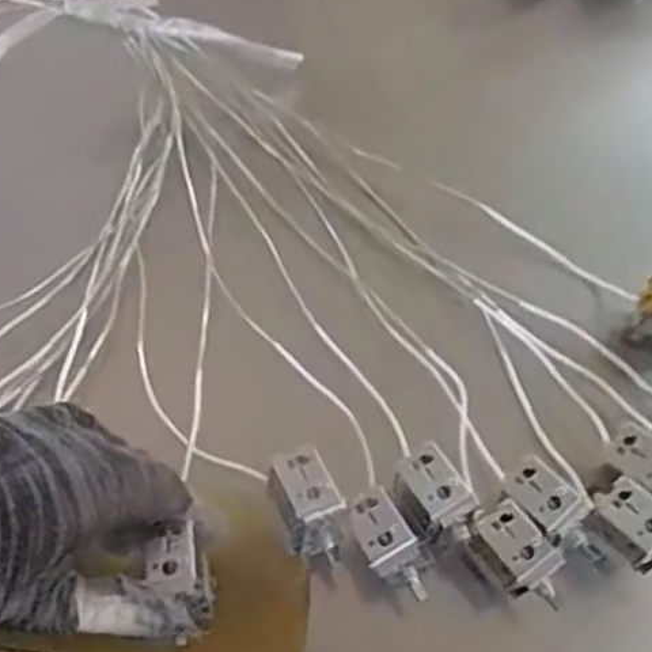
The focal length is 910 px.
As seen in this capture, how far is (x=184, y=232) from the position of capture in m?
0.560

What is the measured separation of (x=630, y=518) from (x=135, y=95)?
36.0cm

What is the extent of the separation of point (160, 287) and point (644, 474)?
0.993 ft

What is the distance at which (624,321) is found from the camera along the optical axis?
1.700 ft

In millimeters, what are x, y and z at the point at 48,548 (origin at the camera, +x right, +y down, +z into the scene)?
(-113, 90, 357)

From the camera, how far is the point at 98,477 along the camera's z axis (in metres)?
0.372

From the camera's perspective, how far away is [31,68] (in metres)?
0.530

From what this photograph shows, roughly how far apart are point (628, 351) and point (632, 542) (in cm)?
14.4

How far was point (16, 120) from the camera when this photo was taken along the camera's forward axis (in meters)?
0.548

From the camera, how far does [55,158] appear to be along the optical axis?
1.865ft

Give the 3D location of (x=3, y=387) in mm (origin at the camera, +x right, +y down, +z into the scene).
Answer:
(-173, 35, 487)

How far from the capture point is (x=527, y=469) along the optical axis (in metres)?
0.421

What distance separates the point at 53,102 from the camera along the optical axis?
21.53 inches

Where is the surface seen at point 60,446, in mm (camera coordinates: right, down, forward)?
(-114, 53, 386)

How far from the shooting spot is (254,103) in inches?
22.28

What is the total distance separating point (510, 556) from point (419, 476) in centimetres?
5.5
